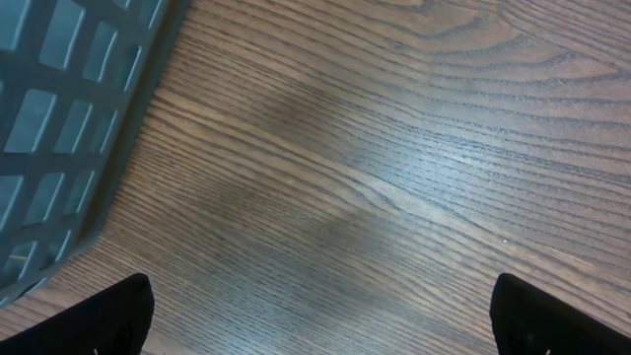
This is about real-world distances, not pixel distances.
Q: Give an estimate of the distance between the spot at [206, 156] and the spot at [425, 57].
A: about 16.0 centimeters
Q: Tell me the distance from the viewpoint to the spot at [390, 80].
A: about 21.0 centimeters
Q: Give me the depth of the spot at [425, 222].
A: about 21.1 centimeters
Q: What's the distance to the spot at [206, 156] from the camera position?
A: about 21.9 centimeters
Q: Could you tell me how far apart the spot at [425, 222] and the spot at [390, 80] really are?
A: about 9.6 centimeters
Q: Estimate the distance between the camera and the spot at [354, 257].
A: about 21.5 centimeters
